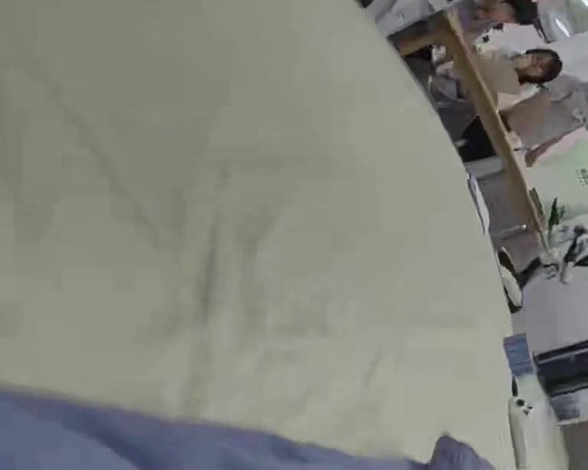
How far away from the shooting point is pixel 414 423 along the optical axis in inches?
11.62

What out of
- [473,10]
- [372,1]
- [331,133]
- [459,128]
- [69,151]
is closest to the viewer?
[69,151]

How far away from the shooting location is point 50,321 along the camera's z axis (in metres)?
0.117

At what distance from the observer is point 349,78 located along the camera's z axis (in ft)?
1.634

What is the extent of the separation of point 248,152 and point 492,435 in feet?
1.591

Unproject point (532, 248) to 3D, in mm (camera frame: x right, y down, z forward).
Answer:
(2379, 26, 3980)

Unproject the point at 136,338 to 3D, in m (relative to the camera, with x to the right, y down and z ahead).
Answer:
(-0.055, 0.034, 0.140)

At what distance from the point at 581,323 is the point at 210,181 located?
17.248 ft

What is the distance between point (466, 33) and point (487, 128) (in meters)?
0.800

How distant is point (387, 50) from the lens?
0.900 m

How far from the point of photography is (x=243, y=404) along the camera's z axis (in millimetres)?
167

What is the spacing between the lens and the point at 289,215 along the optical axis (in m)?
0.257

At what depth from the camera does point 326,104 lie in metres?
0.387

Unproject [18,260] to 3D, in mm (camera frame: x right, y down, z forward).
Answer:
(-83, 3, 117)

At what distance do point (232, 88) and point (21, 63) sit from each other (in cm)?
13.7

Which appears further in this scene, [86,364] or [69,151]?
[69,151]

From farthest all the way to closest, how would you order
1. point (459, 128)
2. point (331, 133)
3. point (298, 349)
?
point (459, 128)
point (331, 133)
point (298, 349)

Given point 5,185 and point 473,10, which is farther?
point 473,10

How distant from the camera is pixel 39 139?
13.8cm

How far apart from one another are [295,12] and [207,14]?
0.650 ft

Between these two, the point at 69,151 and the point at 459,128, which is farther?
the point at 459,128

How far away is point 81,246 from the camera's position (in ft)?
0.450

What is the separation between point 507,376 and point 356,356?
0.612 m
